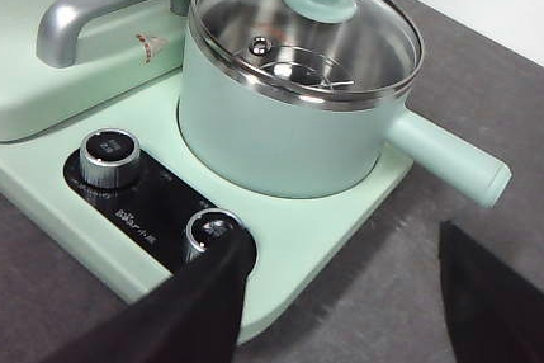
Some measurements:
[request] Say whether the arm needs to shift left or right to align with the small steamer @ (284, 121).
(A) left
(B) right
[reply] A
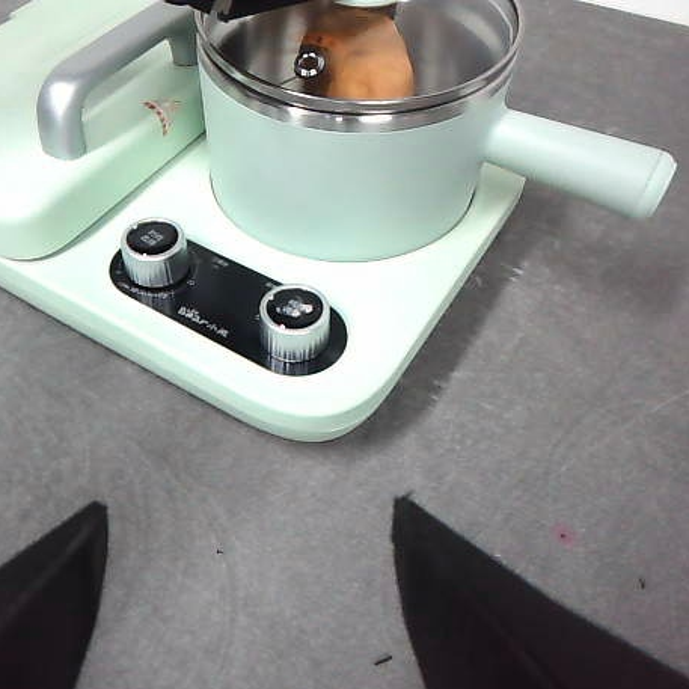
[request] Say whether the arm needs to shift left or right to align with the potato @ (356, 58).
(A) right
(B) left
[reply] A
